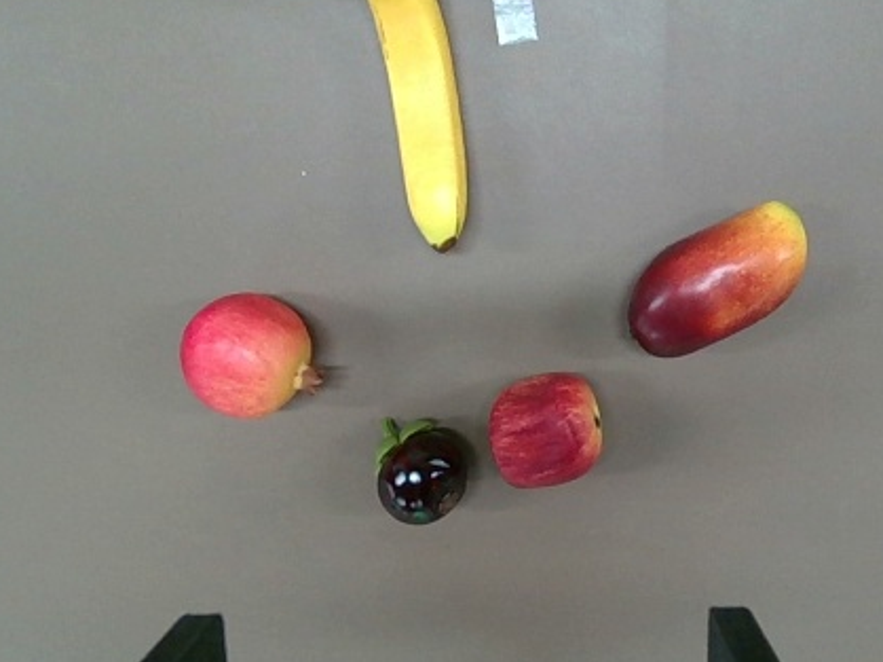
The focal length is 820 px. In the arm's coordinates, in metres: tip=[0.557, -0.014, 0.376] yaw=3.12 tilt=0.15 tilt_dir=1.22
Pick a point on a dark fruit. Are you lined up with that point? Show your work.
Dark fruit: at (421, 457)
Going straight down, the gripper lands at: (536, 282)
Error right in the image ~ -0.073 m
Error up in the image ~ -0.103 m
Image right, in the arm's axes = (cos(yaw), sin(yaw)) = (cos(3.12), sin(3.12)) = (-1.000, 0.022)
Image up, in the arm's axes = (-sin(yaw), cos(yaw)) = (-0.022, -1.000)
Move = error right * image right + error up * image up = -0.073 * (-1.000, 0.022) + (-0.103) * (-0.022, -1.000) = (0.075, 0.101) m
Target = tip + move = (0.557, -0.014) + (0.075, 0.101) = (0.632, 0.087) m
Length of the move = sqrt(0.075**2 + 0.101**2) = 0.126 m
Lined up (within 0.02 m)? 0.126 >= 0.02, so no
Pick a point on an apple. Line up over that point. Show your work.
Apple: at (543, 417)
Going straight down, the gripper lands at: (536, 282)
Error right in the image ~ 0.006 m
Error up in the image ~ -0.072 m
Image right, in the arm's axes = (cos(yaw), sin(yaw)) = (cos(3.12), sin(3.12)) = (-1.000, 0.022)
Image up, in the arm's axes = (-sin(yaw), cos(yaw)) = (-0.022, -1.000)
Move = error right * image right + error up * image up = 0.006 * (-1.000, 0.022) + (-0.072) * (-0.022, -1.000) = (-0.004, 0.072) m
Target = tip + move = (0.557, -0.014) + (-0.004, 0.072) = (0.553, 0.058) m
Length of the move = sqrt((-0.004)**2 + 0.072**2) = 0.072 m
Lined up already (within 0.02 m)? 0.072 >= 0.02, so no
